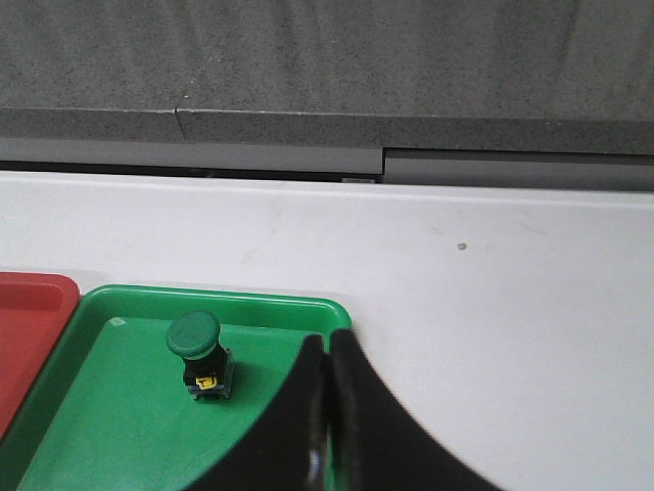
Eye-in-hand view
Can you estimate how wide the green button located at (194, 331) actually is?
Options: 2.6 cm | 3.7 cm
3.7 cm
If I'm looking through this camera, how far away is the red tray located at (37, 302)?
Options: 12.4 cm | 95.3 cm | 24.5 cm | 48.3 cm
48.3 cm
